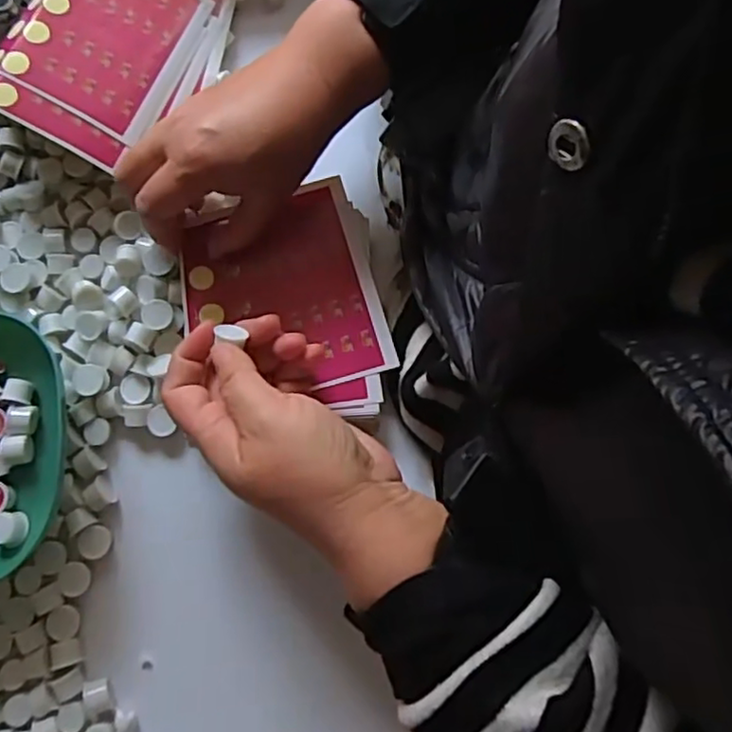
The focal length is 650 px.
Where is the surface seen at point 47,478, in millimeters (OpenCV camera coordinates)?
(-171, 59, 342)

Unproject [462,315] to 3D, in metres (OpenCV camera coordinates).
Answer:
(0.047, -0.026, 0.326)

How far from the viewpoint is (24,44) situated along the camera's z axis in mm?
324

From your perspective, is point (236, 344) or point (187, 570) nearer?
point (236, 344)

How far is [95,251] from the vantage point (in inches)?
14.58

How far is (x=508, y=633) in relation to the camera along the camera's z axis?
10.25 inches

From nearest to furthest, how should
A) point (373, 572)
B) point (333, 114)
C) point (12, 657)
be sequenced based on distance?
point (373, 572) → point (333, 114) → point (12, 657)

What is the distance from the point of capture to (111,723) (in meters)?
0.354

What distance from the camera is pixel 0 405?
332 mm

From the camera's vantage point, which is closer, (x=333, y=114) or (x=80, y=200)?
(x=333, y=114)

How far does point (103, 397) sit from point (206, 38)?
0.228 metres

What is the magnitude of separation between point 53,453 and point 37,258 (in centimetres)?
11.5

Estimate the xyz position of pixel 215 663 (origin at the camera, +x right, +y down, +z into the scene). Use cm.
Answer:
(-8.3, 15.8, 37.0)

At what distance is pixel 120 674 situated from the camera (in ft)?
1.175

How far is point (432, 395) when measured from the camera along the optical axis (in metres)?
0.347

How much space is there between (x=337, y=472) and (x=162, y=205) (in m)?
0.155

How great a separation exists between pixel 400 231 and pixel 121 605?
262mm

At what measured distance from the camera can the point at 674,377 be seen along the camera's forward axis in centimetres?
16.5

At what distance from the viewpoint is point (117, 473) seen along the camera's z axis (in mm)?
366

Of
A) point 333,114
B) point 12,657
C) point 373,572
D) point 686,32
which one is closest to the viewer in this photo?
point 686,32

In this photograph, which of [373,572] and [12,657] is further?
[12,657]

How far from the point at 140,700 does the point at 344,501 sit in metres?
0.185

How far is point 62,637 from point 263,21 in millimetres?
382
